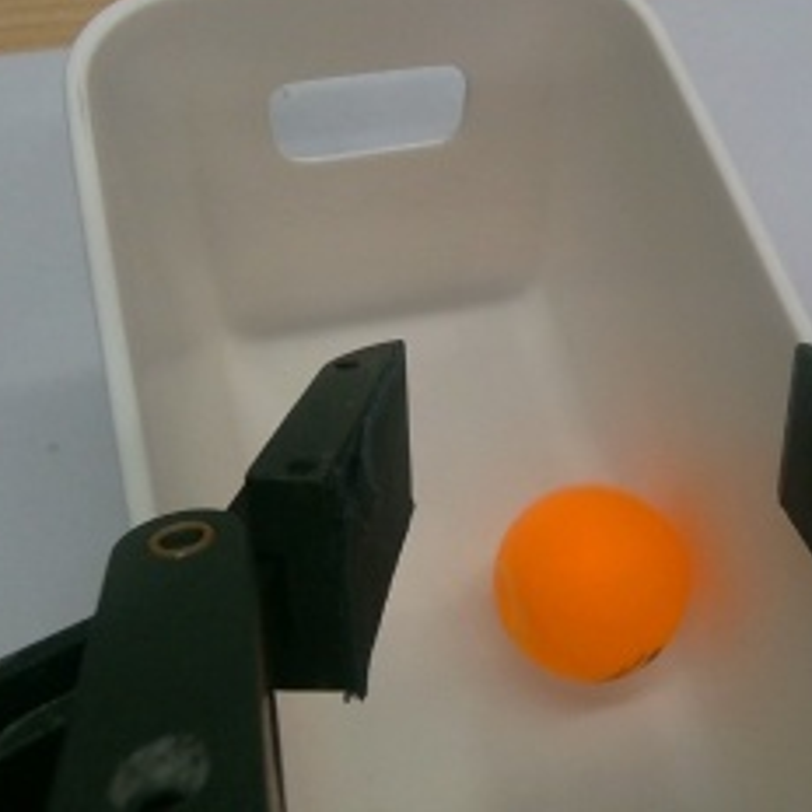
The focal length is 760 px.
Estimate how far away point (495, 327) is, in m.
0.22
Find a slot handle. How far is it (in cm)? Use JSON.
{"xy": [369, 113], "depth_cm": 25.0}
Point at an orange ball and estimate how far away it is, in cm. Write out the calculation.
Position in the image: (593, 582)
Edges: (504, 537), (682, 626)
Size in pixels = sqrt((682 - 504)^2 + (626 - 537)^2) = 199 px
Actual size ≈ 4.5 cm
Depth = focal length * actual size / size in pixels = 760 * 4.5 / 199 = 17.2 cm
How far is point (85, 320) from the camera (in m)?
0.21
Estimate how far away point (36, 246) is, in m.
0.21
